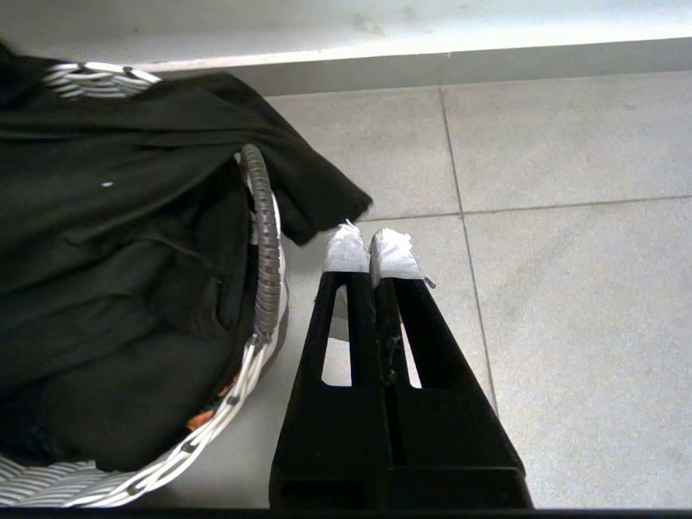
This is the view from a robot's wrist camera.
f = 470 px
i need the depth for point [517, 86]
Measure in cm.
It's about 77.0 cm away.
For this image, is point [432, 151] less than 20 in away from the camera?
No
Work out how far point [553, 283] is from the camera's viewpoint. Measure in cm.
66.9 cm, roughly.
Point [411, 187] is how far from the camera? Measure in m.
Maybe 0.714 m.
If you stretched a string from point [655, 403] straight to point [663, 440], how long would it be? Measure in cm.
Looks like 4.6 cm.
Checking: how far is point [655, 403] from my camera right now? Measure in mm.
I'd say 621 mm.
